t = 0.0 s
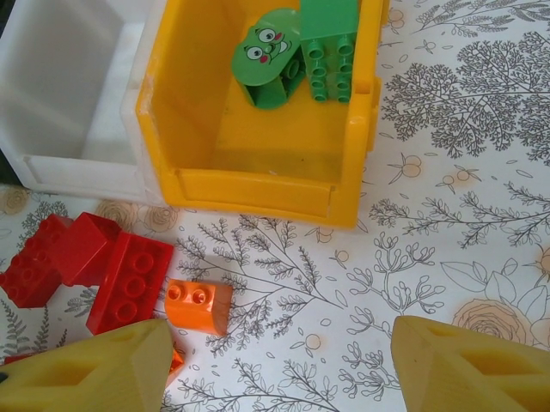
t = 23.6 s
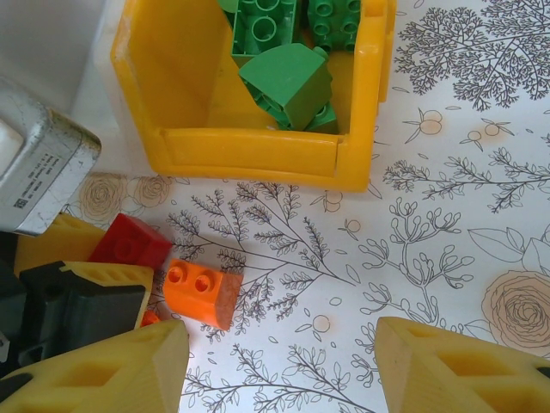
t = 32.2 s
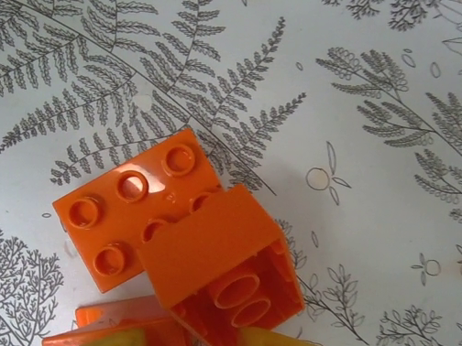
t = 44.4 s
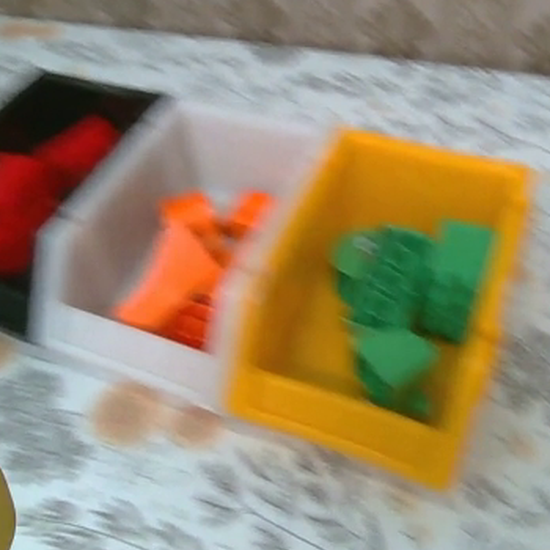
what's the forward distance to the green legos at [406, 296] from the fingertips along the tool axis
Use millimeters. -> 222
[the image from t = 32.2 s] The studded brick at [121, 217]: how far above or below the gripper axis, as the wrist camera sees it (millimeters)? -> 24 up
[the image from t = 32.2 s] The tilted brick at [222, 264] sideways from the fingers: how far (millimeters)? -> 7 to the right
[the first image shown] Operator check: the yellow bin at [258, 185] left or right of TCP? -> left
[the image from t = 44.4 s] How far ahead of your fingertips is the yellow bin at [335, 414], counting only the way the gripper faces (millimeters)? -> 167
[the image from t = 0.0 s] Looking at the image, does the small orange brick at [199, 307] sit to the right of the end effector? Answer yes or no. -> no
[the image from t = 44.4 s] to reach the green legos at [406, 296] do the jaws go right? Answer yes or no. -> yes
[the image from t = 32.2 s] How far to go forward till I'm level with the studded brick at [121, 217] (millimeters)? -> 26
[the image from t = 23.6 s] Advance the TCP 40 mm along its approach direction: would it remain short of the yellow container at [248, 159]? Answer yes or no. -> yes
